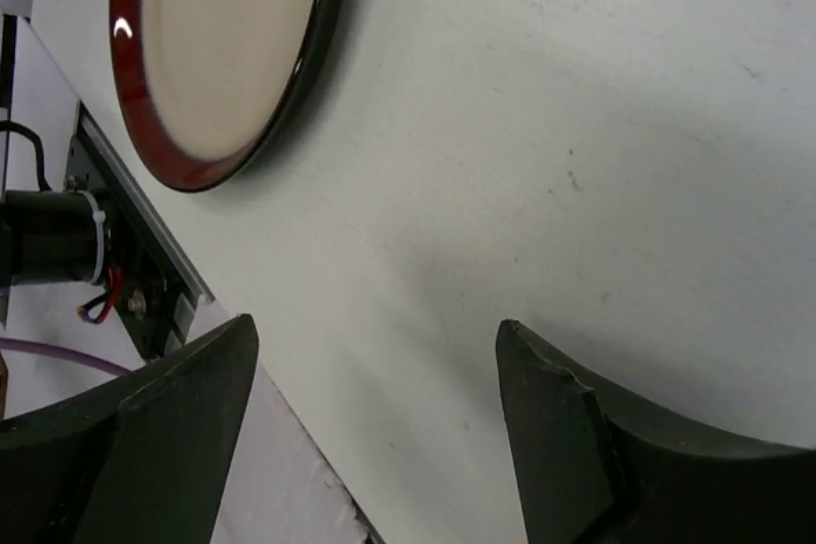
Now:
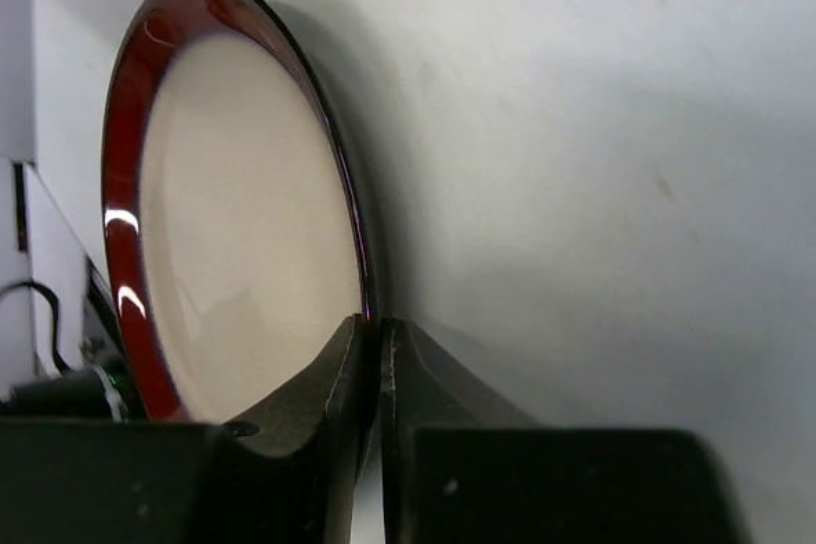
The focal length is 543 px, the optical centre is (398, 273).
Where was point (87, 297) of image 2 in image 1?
[75, 137]
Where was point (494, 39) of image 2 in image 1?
out of view
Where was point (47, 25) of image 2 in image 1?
out of view
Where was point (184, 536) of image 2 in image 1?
on the gripper
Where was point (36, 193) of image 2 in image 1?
[28, 47]
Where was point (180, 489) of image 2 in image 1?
on the gripper
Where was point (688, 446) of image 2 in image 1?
on the gripper
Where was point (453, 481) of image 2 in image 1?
on the gripper
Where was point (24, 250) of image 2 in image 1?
[7, 105]
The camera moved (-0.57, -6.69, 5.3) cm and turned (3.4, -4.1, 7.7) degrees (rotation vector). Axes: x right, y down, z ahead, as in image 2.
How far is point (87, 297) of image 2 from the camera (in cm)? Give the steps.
In image 1: (75, 137)
Lens distortion: small
Without the rotation = (75, 137) rotated by (-3.4, 4.1, -7.7) degrees = (116, 215)
Disparity in y = 215 - 297 = -82 px
Pixels from centre = 215 - 273 = -58 px
Depth = (focal length · move down - pixels from centre · move ahead) / disparity = (543 · (-6.69) - (-58) · 5.3) / (-82) = (-3632.67 - (-307.4)) / (-82) = -3325.27 / (-82) = 40.6 cm
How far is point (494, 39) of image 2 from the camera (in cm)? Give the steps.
In image 1: out of view, so can't triangulate
Depth ≈ 12.5 cm
